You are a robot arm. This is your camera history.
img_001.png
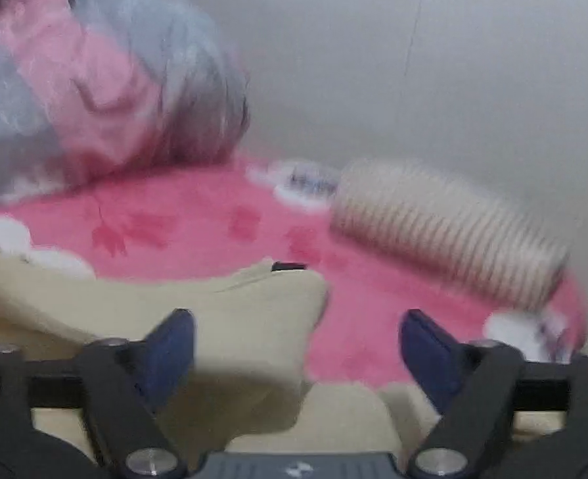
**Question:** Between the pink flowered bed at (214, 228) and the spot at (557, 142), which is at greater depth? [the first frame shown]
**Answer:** the spot at (557, 142)

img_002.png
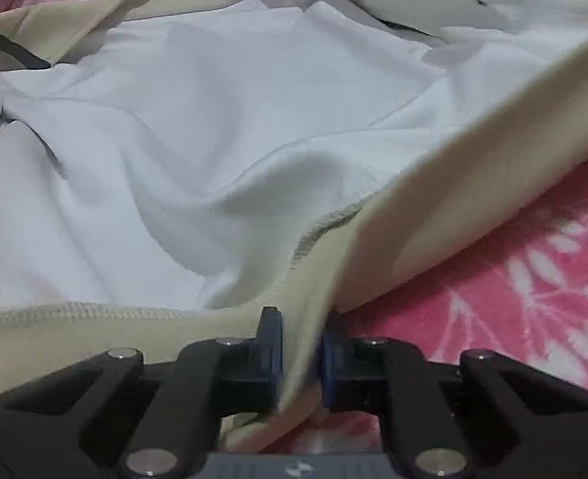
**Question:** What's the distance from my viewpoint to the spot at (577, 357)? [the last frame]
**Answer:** 15.8cm

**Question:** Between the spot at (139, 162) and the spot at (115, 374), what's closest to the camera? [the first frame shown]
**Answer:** the spot at (115, 374)

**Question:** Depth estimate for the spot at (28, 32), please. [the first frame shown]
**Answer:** 58.7cm

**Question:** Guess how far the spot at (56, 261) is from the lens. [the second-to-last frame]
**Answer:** 42.2cm

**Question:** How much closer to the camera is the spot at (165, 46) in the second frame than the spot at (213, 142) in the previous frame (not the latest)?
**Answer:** 38.4cm

